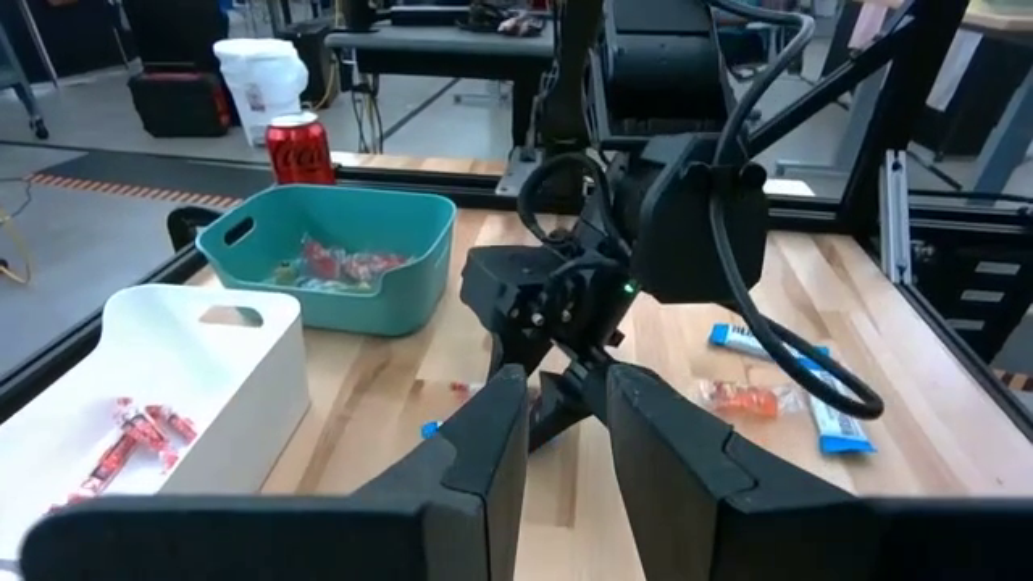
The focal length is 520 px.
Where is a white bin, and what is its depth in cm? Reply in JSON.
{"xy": [260, 63], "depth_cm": 315.0}
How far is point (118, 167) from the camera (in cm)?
312.7
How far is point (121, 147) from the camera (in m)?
3.350
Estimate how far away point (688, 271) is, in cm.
22.5
